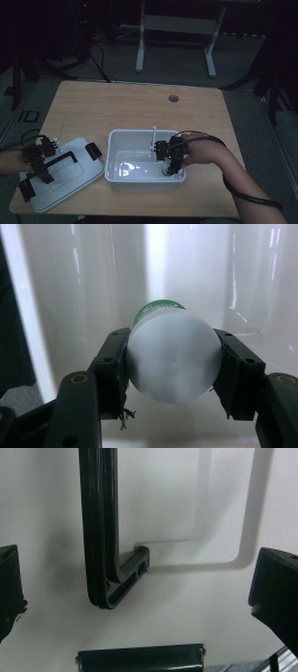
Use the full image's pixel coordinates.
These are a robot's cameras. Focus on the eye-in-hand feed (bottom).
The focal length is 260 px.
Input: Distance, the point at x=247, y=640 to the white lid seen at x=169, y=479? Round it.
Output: 0.10 m
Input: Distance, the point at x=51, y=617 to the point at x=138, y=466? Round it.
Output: 0.09 m
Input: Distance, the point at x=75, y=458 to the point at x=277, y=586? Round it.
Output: 0.09 m
